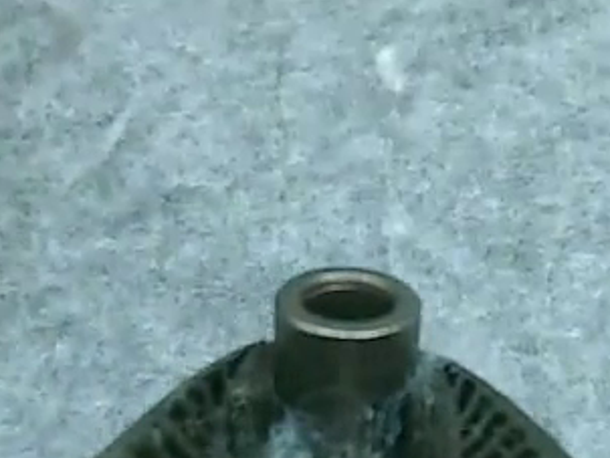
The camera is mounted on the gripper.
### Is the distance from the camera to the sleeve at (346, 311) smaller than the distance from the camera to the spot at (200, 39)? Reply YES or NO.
YES

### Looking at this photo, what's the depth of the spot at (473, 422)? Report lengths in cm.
11.1

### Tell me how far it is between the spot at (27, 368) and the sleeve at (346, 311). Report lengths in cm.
8.8

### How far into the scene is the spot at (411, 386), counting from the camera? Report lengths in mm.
114

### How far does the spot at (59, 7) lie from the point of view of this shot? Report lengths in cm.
18.9

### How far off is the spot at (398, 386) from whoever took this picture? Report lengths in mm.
112

